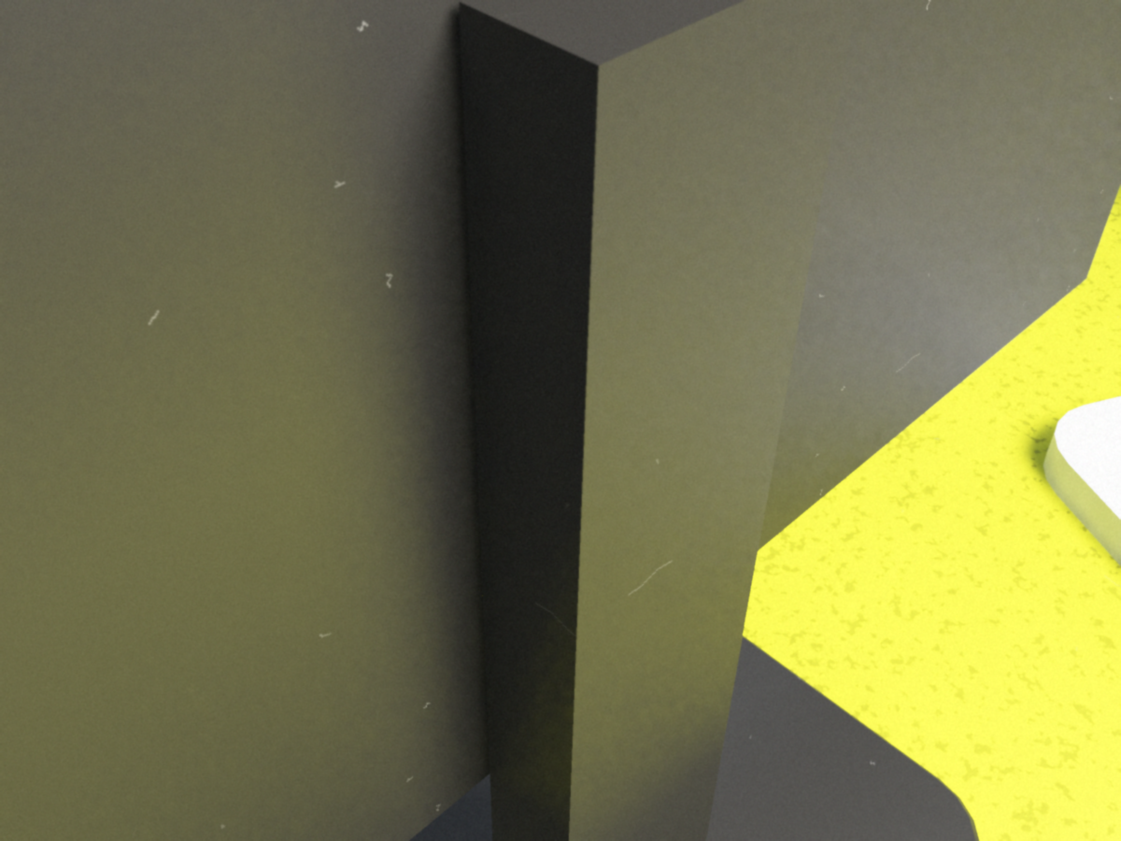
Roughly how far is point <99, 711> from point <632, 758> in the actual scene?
12.5 centimetres.
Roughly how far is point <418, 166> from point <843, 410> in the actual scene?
18.7 centimetres.
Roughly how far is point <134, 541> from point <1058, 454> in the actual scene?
40.8 centimetres.
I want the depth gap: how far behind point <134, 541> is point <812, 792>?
21.2 centimetres.
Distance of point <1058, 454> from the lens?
48.7 centimetres.
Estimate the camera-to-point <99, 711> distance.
17.9 centimetres.
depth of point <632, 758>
26.8 centimetres.
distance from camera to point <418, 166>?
17.2 centimetres.
